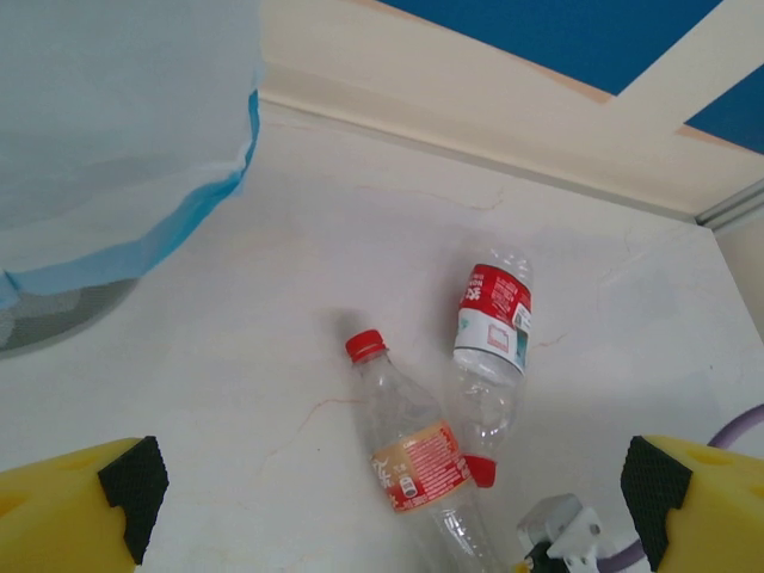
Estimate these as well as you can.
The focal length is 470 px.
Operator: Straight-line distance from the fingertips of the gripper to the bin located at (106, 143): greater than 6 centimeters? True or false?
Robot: True.
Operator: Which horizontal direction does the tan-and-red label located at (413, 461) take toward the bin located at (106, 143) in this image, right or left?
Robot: left
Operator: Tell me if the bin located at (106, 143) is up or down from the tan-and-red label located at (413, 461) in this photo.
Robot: up
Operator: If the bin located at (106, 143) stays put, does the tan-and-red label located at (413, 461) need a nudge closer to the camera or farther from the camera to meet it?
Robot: closer
